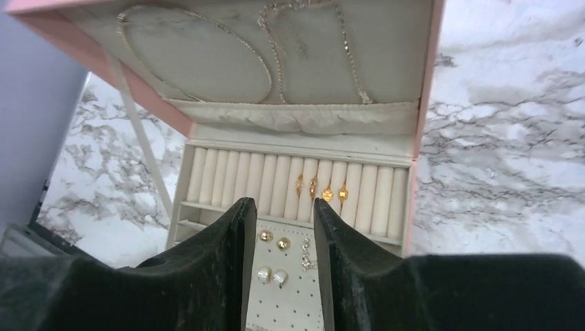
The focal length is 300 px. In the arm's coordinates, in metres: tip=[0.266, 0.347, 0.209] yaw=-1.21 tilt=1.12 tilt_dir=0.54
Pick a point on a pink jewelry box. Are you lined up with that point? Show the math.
Pink jewelry box: at (425, 103)
Where the gripper would land if lowered straight down: (350, 220)
Offset right in the picture ≈ 0.074 m
Offset up in the picture ≈ 0.062 m
Picture right, in the arm's axes = (cos(yaw), sin(yaw)) = (cos(-1.21), sin(-1.21)) = (0.353, -0.936)
Picture up, in the arm's axes = (-sin(yaw), cos(yaw)) = (0.936, 0.353)
Move = offset right × picture right + offset up × picture up = 0.074 × (0.353, -0.936) + 0.062 × (0.936, 0.353) = (0.084, -0.047) m
Target = tip + move = (0.266, 0.347) + (0.084, -0.047) = (0.350, 0.300) m
Length of the move = √(0.084² + (-0.047)²) = 0.096 m
Lined up (within 0.02 m)? 0.096 ≥ 0.02, so no
